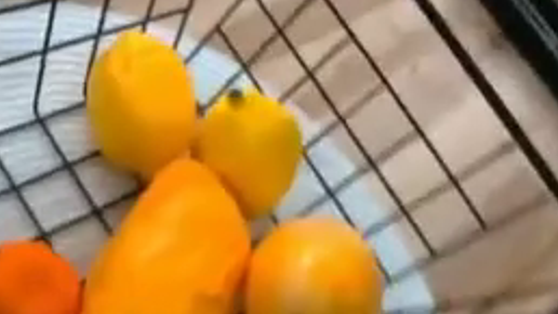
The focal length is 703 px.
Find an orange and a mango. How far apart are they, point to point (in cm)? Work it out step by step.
Orange: at (314, 293), depth ≈ 27.0 cm
Mango: at (172, 284), depth ≈ 26.3 cm
Gap across the image ≈ 5.5 cm
Depth gap = 27.0 − 26.3 = 0.7 cm
Distance = √(gap across the image² + depth gap²) = √(5.5² + 0.7²) = 5.5 cm
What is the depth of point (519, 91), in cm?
52.2
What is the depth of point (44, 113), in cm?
32.9
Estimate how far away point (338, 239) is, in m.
0.28
